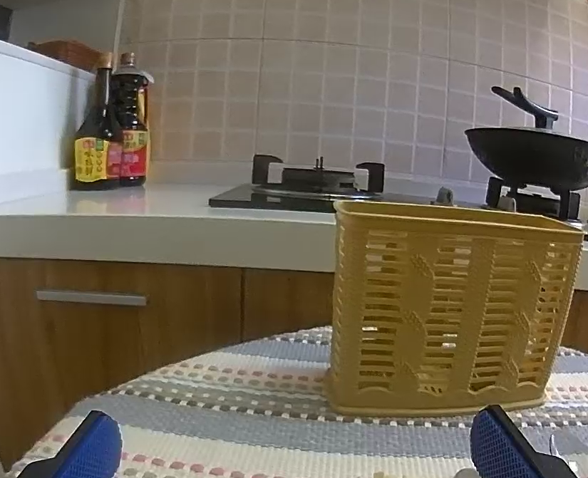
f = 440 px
Q1. Which is nearer to the camera, would you say: the surface at (260, 276) or the surface at (486, 451)?
A1. The surface at (486, 451), I think.

Q2. Which one is more distant from the lens: the surface at (333, 72) or the surface at (560, 278)?
A2. The surface at (333, 72), it's more distant.

Q3. Please tell me the depth of the surface at (547, 362) as seen from the camera. I need it in inches.
A3. It's about 11.6in away.

Q4. Range to the surface at (423, 132)? I need it in inches.
A4. Roughly 39.8in.

Q5. Does the gap between the lens and the surface at (270, 308) exceed 8in?
A5. Yes

